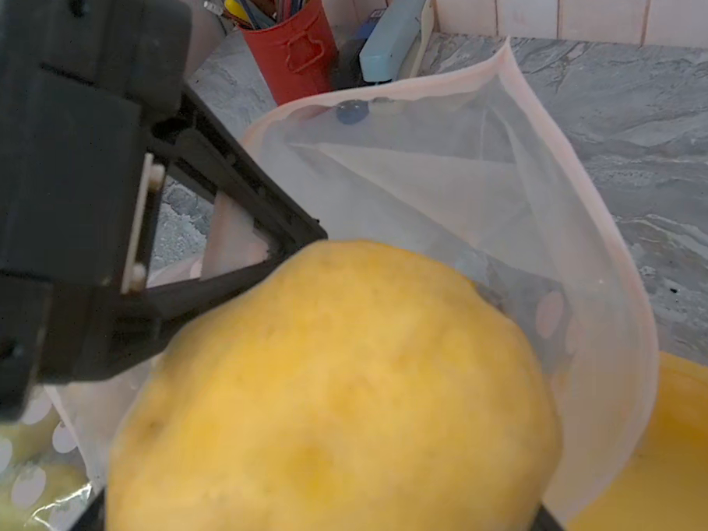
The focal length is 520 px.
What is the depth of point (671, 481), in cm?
29.0
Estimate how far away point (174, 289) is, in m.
0.123
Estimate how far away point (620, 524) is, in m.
0.288
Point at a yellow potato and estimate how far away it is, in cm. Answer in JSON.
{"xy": [335, 459], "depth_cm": 6.9}
